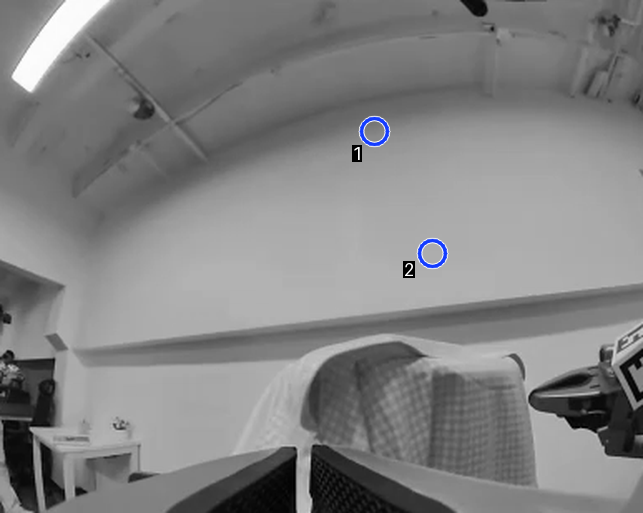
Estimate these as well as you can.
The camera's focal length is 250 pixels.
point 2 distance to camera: 115 cm
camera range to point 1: 165 cm
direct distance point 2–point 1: 96 cm
